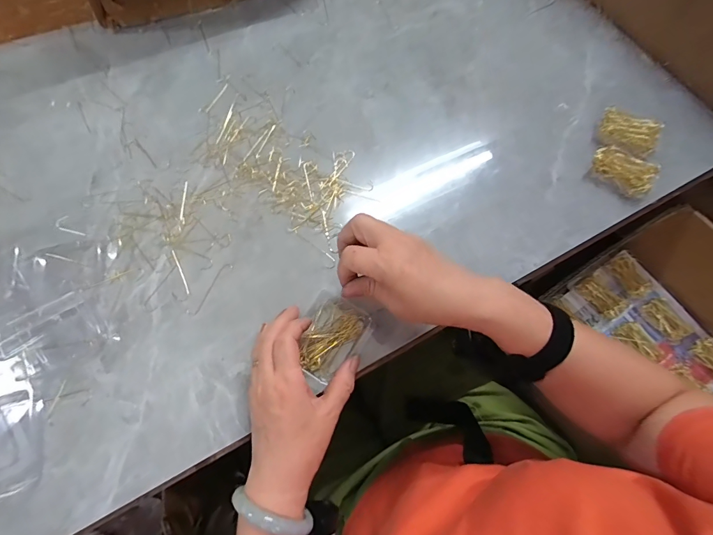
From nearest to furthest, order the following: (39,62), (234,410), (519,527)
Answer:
(519,527) < (234,410) < (39,62)

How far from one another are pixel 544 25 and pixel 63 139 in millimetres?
702

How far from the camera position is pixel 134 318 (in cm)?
36.8

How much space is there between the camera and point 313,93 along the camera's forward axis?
495 mm

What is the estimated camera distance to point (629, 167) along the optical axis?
0.455m

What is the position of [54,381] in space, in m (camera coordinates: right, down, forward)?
(-0.277, 0.105, 0.339)

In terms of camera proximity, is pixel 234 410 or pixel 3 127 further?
pixel 3 127

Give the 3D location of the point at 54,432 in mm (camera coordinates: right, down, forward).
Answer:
(-267, 146, 326)

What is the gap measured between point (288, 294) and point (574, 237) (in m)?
0.339

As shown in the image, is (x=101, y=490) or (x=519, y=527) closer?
(x=519, y=527)

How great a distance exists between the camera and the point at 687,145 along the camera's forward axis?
51.2 centimetres

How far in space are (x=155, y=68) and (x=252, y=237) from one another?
299 mm

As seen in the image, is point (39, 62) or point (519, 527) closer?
point (519, 527)

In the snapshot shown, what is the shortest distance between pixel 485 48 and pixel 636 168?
0.272 metres

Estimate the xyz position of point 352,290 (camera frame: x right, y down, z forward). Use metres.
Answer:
(-0.003, 0.021, 0.335)

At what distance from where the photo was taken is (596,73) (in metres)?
0.553

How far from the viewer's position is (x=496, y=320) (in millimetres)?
293

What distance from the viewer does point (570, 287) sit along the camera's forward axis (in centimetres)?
61.9

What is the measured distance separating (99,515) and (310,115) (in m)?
0.465

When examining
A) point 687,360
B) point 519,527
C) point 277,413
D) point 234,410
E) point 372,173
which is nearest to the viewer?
point 519,527

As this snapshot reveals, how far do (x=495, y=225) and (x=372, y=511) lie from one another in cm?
34.9

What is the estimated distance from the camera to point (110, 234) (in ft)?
1.319

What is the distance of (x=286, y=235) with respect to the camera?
412 millimetres
